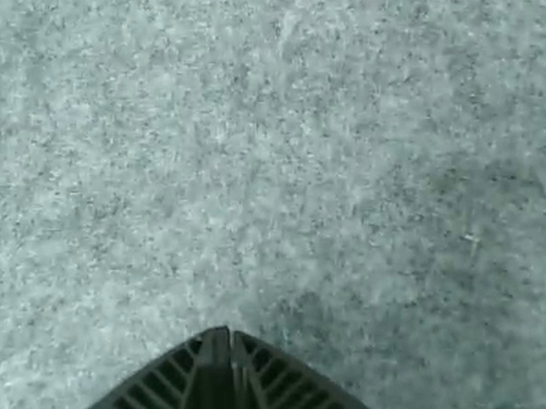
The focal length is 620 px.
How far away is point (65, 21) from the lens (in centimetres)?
19.1

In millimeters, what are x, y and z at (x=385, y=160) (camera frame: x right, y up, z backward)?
(30, 12, -169)

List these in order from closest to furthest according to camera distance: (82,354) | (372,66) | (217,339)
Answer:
(217,339), (82,354), (372,66)

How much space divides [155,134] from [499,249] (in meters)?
0.10

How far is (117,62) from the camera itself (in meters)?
0.18

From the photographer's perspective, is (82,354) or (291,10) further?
(291,10)

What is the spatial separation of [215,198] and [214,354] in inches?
2.26

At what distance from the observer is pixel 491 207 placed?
0.535 feet

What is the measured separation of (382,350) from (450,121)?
6.5 cm

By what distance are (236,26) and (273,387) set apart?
11.5 centimetres

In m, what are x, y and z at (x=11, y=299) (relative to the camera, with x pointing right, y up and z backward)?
(-0.069, -0.025, -0.163)

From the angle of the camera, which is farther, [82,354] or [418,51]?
[418,51]

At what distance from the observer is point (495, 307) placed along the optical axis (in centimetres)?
15.4

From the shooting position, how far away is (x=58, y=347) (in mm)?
158

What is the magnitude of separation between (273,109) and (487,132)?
58 millimetres

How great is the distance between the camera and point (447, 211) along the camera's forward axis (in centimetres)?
16.3

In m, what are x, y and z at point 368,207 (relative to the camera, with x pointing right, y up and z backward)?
(0.025, -0.001, -0.165)

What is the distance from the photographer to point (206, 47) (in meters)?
0.18

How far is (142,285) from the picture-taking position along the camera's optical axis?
162mm

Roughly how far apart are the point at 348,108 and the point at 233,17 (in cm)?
4.5

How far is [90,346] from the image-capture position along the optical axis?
15.8 centimetres

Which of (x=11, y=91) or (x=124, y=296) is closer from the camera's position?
(x=124, y=296)

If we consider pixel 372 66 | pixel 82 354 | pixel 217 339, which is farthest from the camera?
pixel 372 66
